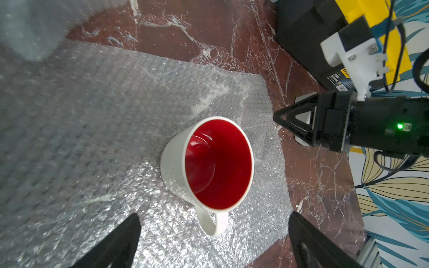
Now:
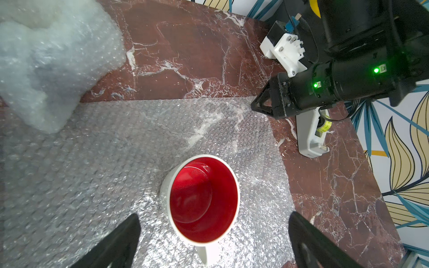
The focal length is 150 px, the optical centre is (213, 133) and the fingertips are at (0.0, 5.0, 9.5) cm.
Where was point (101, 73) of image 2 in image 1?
[96, 9]
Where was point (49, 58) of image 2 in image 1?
out of view
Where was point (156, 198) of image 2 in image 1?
[156, 165]
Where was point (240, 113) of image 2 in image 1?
[246, 90]
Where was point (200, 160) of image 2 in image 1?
[206, 131]
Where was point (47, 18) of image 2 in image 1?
out of view
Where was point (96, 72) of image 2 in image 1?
[88, 6]
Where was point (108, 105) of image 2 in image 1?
[104, 49]
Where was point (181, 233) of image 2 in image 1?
[194, 196]
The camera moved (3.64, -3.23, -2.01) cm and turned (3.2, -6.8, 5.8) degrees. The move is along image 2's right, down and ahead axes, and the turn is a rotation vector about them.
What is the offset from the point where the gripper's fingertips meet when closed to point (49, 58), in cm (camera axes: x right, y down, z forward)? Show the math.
Same point in image 1: out of view, so can't triangulate
Depth ≈ 12.9 cm
Right of the camera ≈ -14.1 cm
Down from the camera ≈ -6.1 cm
Offset = (right, down, depth) - fingertips = (-14.1, -6.1, 12.9) - (0.0, 5.0, 9.5) = (-14.1, -11.1, 3.4) cm
If I closed now, would that point be between the fingertips? no
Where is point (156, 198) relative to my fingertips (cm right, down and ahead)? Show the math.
Same point in image 1: (156, 165)
Lens distortion: small
With the camera's turn undone = (156, 165) rotated by (-3.2, 6.8, -5.8) degrees = (179, 177)
Disparity in x = 179 - 156 = 23 px
Pixels from centre = 179 - 213 = -34 px
Depth = (focal length · move right - pixels from centre · move ahead) / disparity = (150 · 3.64 - (-34) · (-2.01)) / 23 = (546 - 68.34) / 23 = 477.66 / 23 = 20.8 cm
Right of the camera ≈ -7.9 cm
Down from the camera ≈ 8.4 cm
Offset = (right, down, depth) - fingertips = (-7.9, 8.4, 20.8) - (0.0, 5.0, 9.5) = (-7.9, 3.4, 11.3) cm
If I closed now, would that point be between the fingertips? no
